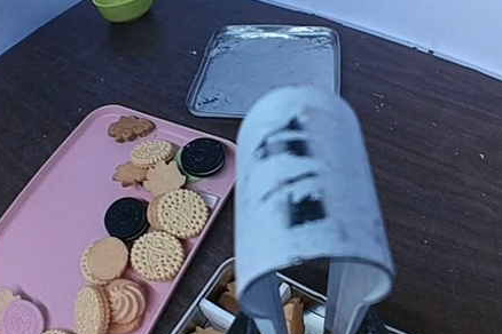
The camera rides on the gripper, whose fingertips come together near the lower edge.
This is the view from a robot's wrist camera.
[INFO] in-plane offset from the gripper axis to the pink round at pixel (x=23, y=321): 250 mm to the left; 180 mm down.
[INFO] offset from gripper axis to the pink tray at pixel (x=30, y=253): 278 mm to the left; 165 mm down.
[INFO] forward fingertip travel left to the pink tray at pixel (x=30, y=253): 165 mm.
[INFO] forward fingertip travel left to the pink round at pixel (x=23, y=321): 91 mm.
